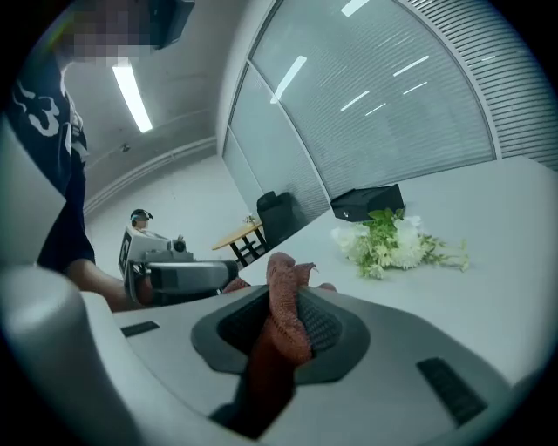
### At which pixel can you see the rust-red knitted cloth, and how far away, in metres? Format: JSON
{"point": [282, 318], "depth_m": 0.08}

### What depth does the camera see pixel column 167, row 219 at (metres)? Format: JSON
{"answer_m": 2.25}

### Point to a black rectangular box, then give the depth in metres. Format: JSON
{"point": [367, 201], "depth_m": 0.33}

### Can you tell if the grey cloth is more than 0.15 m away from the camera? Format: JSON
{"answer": null}

